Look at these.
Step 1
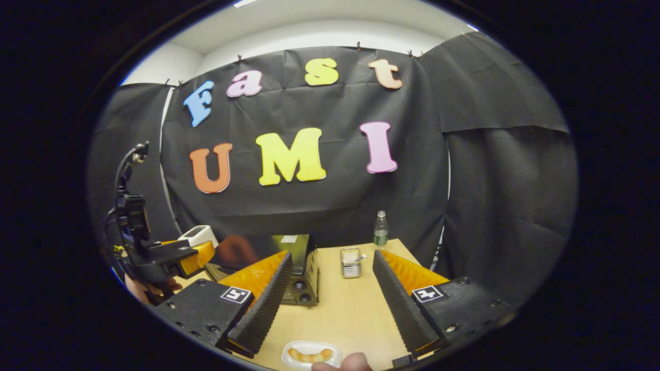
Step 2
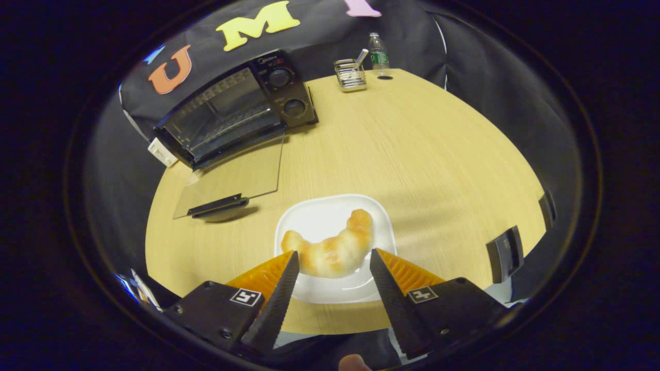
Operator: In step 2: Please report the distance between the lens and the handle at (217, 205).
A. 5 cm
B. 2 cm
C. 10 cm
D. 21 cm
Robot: D. 21 cm
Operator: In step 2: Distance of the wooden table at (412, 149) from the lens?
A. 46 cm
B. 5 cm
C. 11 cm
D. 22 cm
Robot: D. 22 cm
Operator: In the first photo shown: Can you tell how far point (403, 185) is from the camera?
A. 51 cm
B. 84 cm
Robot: B. 84 cm
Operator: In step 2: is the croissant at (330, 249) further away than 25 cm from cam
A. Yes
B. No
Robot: B. No
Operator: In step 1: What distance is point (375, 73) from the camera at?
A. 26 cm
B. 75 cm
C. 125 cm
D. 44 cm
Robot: B. 75 cm
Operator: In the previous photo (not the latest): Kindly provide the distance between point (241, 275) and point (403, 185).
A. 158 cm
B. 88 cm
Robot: B. 88 cm
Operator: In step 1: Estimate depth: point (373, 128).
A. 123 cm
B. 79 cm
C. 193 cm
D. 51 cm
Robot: B. 79 cm
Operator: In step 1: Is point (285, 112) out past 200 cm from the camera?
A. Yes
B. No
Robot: B. No
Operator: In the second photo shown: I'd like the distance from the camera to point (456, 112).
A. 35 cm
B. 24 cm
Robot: B. 24 cm
